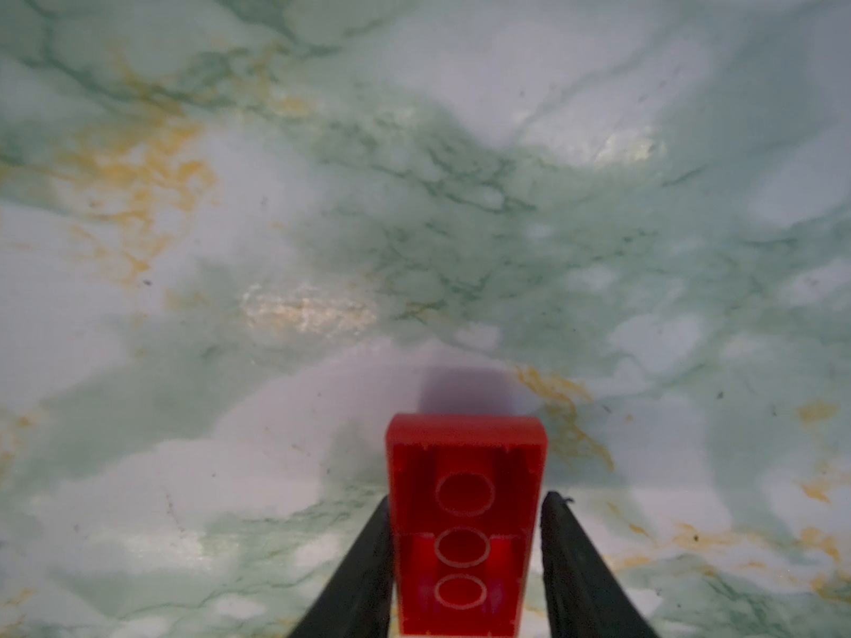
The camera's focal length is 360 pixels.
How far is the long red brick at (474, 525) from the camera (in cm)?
8.1
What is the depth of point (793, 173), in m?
0.072
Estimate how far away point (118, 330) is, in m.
0.086
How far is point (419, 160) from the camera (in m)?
0.071
